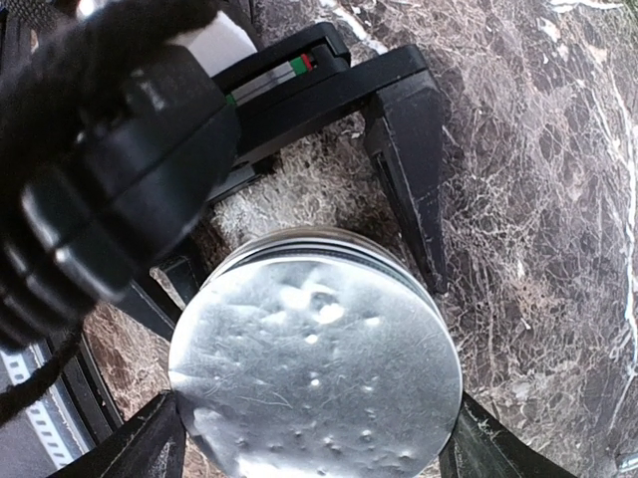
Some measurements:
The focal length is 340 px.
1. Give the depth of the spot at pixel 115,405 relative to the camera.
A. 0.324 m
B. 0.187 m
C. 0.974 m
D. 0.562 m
B. 0.187 m
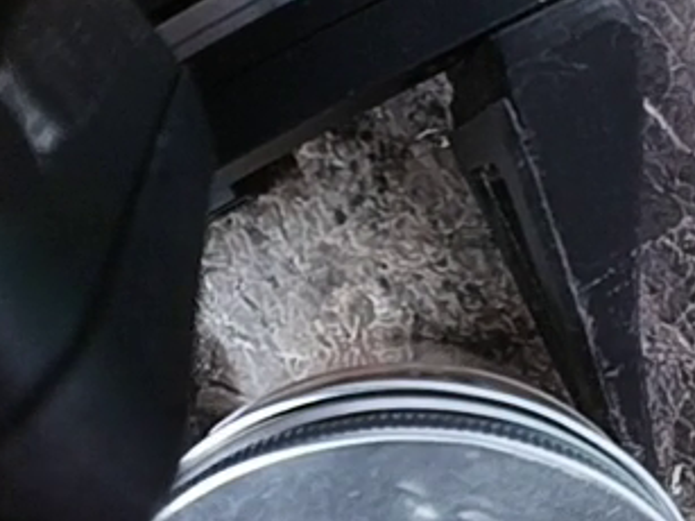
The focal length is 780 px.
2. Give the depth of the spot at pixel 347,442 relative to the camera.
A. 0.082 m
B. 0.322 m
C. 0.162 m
A. 0.082 m
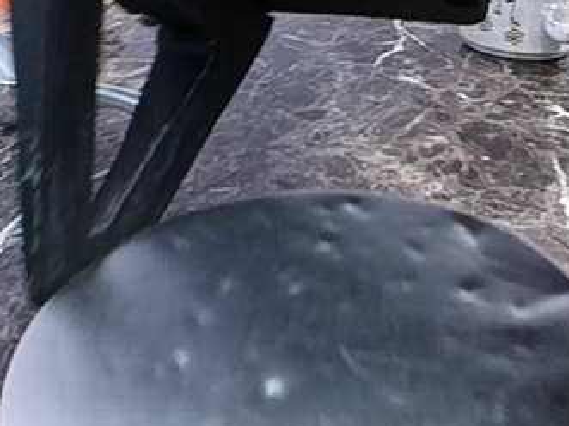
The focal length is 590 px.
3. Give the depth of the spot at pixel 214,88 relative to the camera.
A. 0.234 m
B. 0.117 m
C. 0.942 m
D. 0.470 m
B. 0.117 m
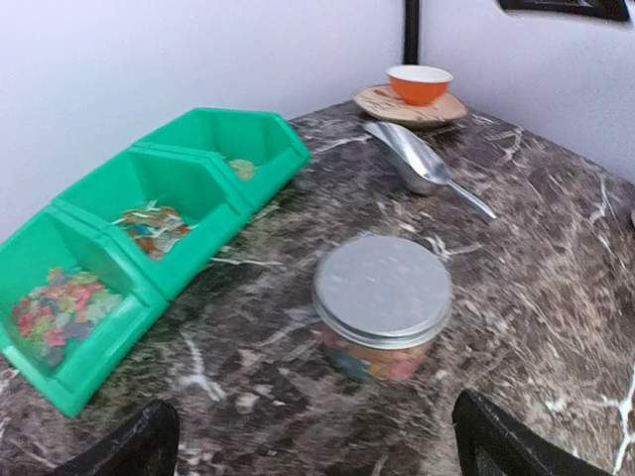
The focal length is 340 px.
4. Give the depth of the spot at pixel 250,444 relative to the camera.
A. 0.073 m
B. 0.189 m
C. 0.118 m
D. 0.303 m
B. 0.189 m
